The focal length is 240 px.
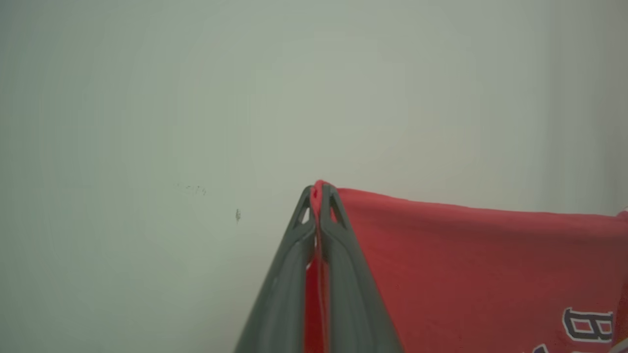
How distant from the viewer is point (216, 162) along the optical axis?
19.1 cm

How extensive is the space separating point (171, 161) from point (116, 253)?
7.4 cm

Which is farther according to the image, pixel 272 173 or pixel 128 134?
pixel 272 173

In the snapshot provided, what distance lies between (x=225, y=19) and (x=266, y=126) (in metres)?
0.174

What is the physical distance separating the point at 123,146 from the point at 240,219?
9.9 centimetres

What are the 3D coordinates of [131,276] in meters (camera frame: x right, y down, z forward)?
(-0.130, 0.064, 0.161)

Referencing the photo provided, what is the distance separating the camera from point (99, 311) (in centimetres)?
15.1

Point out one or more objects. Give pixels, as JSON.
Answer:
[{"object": "garment", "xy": [466, 265]}]

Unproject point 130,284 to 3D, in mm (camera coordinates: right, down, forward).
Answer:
(-130, 69, 161)

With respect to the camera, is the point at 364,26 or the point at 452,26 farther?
the point at 452,26

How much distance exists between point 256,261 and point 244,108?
0.455 ft

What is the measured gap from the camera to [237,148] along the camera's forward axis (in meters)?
0.200

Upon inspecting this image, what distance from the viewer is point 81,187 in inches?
5.93

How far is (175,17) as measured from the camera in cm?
27.8

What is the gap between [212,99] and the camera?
22.0 centimetres

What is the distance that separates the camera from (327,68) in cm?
33.2

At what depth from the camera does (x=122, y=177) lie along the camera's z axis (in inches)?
6.37

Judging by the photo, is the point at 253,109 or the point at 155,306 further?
the point at 253,109
